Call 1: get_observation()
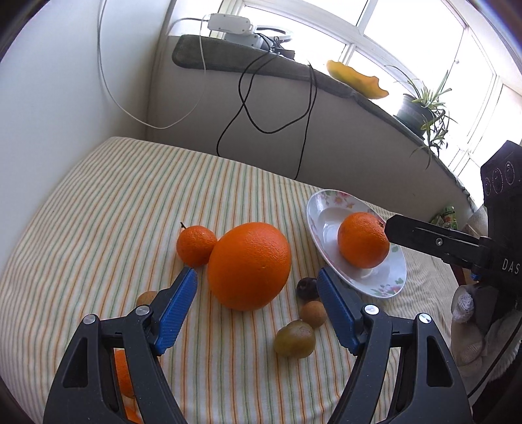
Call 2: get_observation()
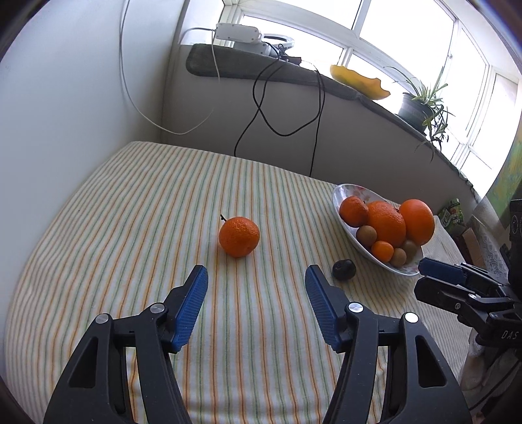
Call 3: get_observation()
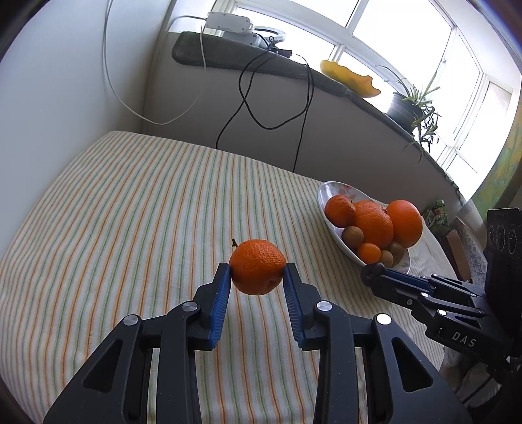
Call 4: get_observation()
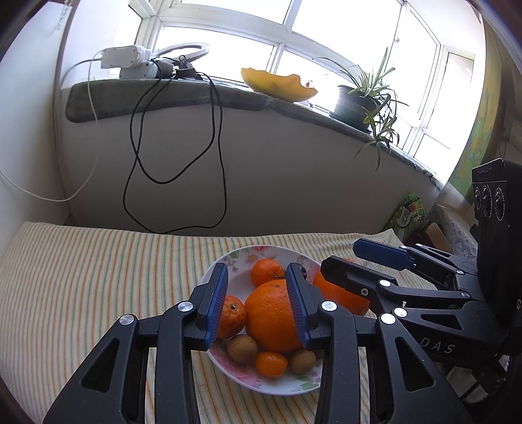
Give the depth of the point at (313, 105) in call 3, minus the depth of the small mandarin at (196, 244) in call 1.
0.256 meters
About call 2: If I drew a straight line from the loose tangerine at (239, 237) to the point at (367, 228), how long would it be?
0.143 meters
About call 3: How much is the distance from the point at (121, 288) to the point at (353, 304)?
0.212 meters
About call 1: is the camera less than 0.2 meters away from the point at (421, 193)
no
